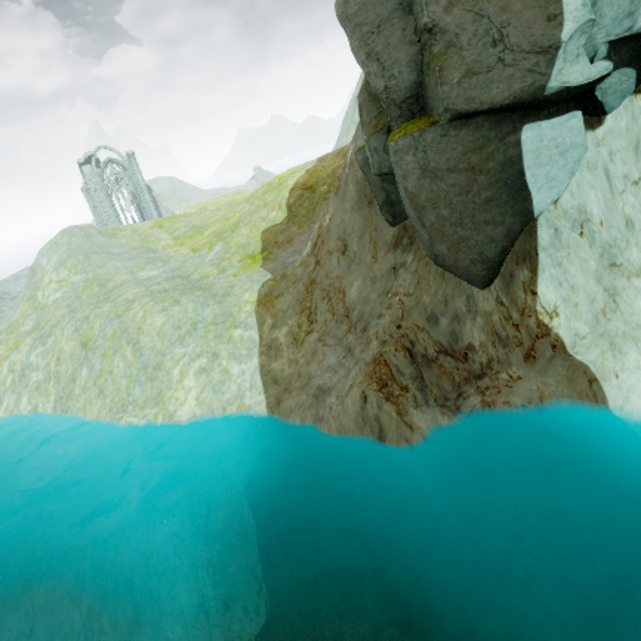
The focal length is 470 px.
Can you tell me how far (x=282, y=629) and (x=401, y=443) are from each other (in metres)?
6.76

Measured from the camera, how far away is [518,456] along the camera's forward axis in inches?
542

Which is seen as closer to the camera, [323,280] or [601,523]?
[601,523]

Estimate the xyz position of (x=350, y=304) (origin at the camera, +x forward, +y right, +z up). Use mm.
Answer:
(17983, 1056, 706)

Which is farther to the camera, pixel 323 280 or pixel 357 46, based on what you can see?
pixel 323 280

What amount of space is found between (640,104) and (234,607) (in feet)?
61.8

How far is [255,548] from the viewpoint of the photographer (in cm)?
1632

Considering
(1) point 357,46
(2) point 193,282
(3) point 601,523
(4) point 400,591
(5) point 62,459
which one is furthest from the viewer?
(2) point 193,282

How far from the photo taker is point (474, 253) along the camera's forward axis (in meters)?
14.3

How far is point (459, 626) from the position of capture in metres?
13.3

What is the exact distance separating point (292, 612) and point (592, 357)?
37.7 ft

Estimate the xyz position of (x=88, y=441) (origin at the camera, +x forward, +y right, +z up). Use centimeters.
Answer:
(2137, -1057, -539)

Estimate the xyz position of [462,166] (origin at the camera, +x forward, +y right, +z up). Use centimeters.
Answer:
(1321, 394, 437)

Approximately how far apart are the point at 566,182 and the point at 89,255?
1153 inches

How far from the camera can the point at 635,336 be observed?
43.9ft

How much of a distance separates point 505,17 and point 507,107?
2163mm

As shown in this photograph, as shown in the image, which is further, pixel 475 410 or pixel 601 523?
pixel 475 410

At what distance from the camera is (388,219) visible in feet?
57.0

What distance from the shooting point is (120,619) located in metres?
17.2

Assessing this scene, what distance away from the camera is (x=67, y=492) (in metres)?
20.4

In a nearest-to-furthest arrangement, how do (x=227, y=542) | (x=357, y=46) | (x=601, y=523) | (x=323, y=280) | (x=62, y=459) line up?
(x=601, y=523)
(x=357, y=46)
(x=227, y=542)
(x=323, y=280)
(x=62, y=459)

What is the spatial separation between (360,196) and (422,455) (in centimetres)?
972

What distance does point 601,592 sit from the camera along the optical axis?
39.5ft
